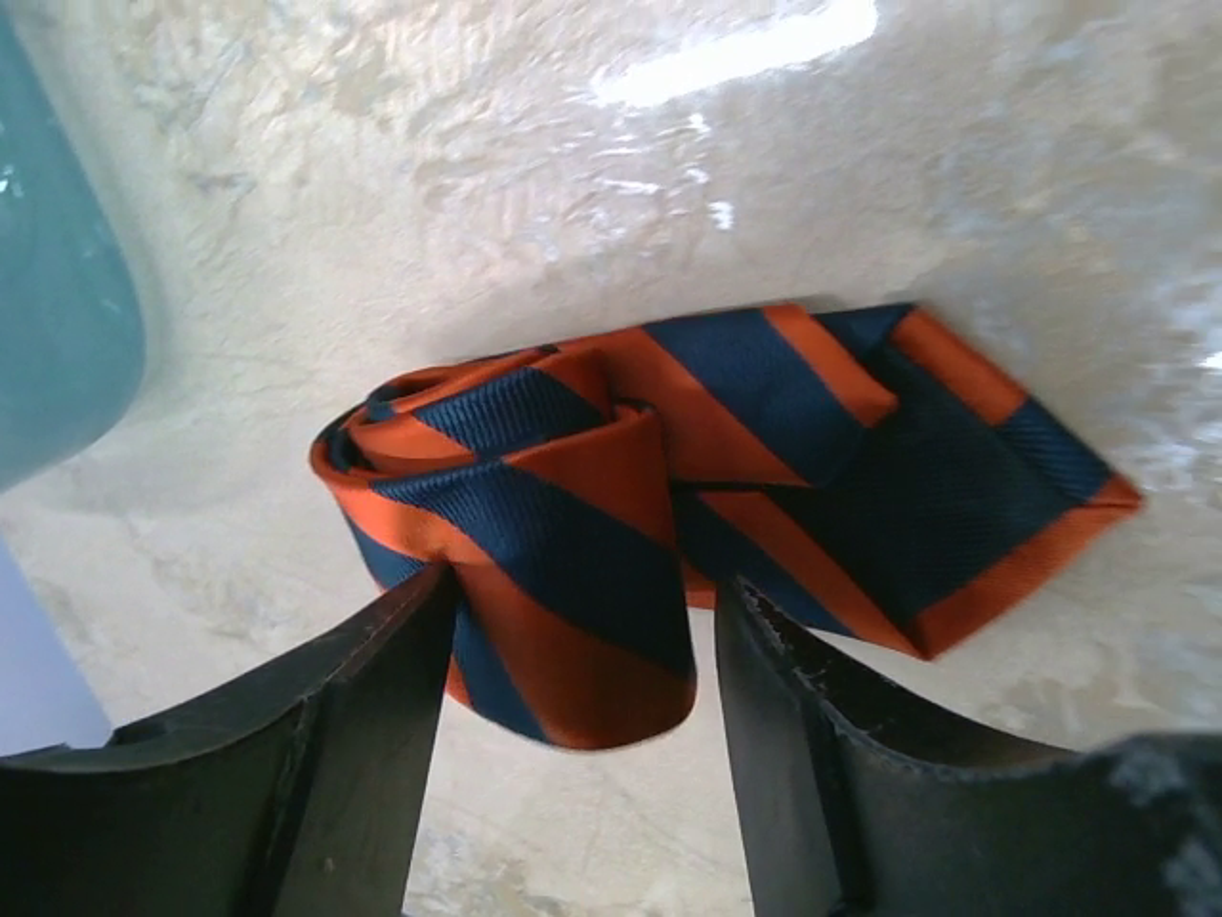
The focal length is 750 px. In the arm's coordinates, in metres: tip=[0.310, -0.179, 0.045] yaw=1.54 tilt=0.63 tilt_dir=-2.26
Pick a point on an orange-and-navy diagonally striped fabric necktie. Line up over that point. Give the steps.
Orange-and-navy diagonally striped fabric necktie: at (573, 554)
Going straight down, the gripper lands at: (582, 587)
Offset right in the image ≈ 0.006 m
Offset up in the image ≈ 0.015 m
Image right, in the arm's axes = (cos(yaw), sin(yaw)) = (cos(1.54), sin(1.54)) = (0.031, 1.000)
Image up, in the arm's axes = (-sin(yaw), cos(yaw)) = (-1.000, 0.031)
Move = offset right * image right + offset up * image up = 0.006 * (0.031, 1.000) + 0.015 * (-1.000, 0.031) = (-0.015, 0.006) m
New position = tip + move = (0.310, -0.179) + (-0.015, 0.006) = (0.295, -0.173) m
Distance to move = sqrt((-0.015)^2 + 0.006^2) = 0.016 m
Already lined up (within 0.02 m)? 0.016 < 0.02, so yes
